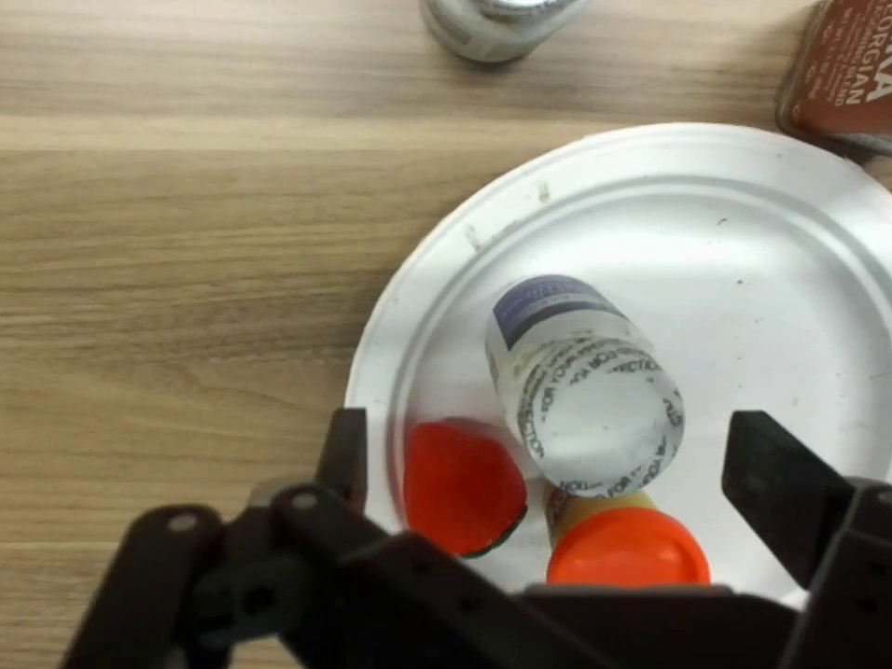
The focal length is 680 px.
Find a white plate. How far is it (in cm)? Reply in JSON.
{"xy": [738, 236], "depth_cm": 22.7}
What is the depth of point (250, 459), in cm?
26.4
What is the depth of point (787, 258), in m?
0.229
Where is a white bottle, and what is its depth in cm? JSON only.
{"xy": [589, 395], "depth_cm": 16.6}
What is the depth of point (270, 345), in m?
0.250
